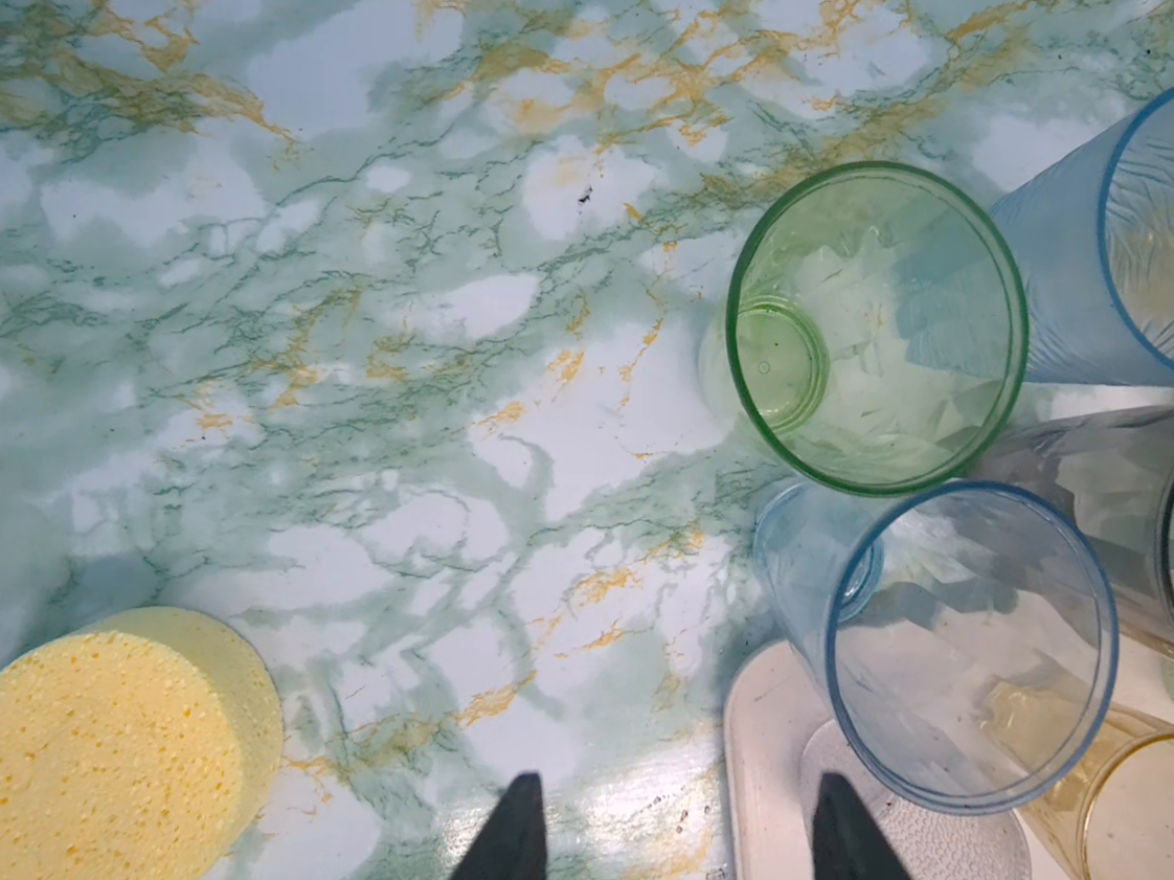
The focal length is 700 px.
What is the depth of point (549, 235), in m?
0.313
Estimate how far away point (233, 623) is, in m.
0.295
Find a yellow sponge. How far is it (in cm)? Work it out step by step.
Position in the image: (112, 756)
Edge pixels: (9, 666), (210, 867)
Apparent size = √((210 - 9)² + (867 - 666)²) = 284 px
Actual size ≈ 9.9 cm
Distance = focal length · actual size / apparent size = 700 · 9.9 / 284 = 24.4 cm
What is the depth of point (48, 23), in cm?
28.9
